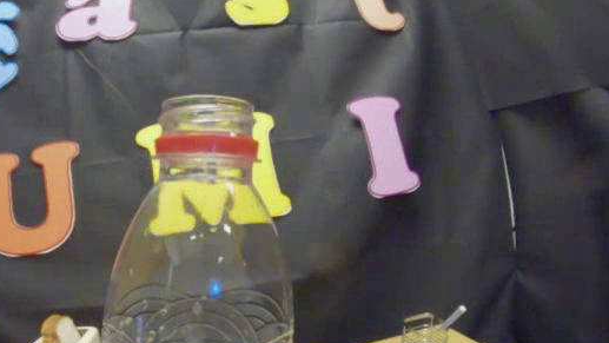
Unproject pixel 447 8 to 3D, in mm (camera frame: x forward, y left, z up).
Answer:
(920, -424, 513)

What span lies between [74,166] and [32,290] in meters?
0.323

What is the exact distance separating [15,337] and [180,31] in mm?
867

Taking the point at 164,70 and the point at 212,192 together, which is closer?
the point at 212,192

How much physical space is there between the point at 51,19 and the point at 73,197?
0.494 m

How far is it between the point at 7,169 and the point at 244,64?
573 mm

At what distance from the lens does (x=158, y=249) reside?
0.093m

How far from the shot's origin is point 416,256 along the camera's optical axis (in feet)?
2.741

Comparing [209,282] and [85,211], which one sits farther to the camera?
[85,211]

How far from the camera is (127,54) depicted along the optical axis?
28.93 inches

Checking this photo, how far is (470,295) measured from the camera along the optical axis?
2.874 feet

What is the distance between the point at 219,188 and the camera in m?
0.103

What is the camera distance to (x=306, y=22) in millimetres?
846

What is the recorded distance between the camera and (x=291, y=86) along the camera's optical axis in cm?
81.7

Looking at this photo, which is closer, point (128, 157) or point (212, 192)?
point (212, 192)

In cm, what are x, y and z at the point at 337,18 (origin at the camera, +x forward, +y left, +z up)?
(85.4, -10.2, 41.5)

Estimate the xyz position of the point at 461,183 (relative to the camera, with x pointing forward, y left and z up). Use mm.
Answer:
(881, -382, -17)

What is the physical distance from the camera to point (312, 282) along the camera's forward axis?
0.766m

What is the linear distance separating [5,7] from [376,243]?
1.079 m

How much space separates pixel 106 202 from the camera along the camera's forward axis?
0.702 metres

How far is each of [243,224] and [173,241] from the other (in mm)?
20
